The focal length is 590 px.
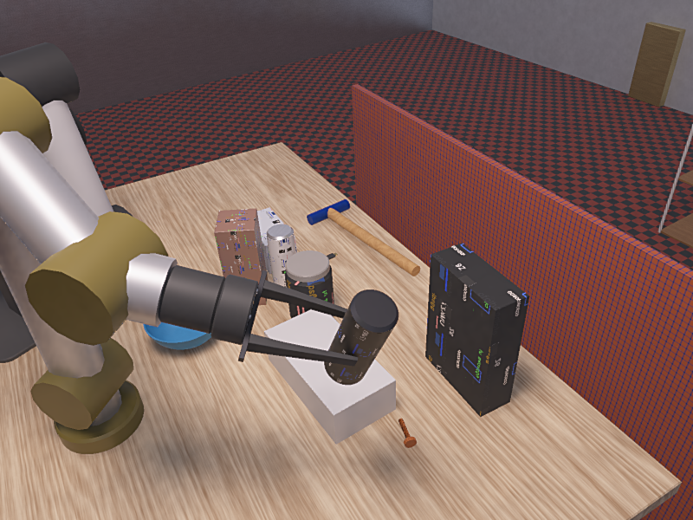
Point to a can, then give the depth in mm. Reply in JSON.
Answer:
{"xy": [362, 334], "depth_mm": 606}

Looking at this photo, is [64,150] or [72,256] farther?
[64,150]

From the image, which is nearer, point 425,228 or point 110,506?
point 110,506

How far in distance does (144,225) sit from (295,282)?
433 mm

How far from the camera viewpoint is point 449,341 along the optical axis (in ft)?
3.05

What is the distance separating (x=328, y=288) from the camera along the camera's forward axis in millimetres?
1065

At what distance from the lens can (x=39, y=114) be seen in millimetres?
667

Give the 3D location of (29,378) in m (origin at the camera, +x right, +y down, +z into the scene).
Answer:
(-0.555, 0.207, 1.028)

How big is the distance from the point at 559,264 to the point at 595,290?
9.9 cm

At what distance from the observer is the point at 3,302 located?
3.894ft

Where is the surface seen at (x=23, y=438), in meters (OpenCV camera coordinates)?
(-0.509, 0.281, 0.924)

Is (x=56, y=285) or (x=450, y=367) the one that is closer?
(x=56, y=285)

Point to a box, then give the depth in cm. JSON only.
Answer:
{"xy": [323, 393], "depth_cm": 88.2}

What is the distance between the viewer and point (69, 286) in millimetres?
566

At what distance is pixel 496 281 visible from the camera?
836 mm

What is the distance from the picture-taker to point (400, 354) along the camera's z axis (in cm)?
103.7

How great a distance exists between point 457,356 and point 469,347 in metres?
0.05

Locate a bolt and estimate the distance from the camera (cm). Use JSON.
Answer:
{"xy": [408, 439], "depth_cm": 87.0}

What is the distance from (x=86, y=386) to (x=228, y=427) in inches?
8.71

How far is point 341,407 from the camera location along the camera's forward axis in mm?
858
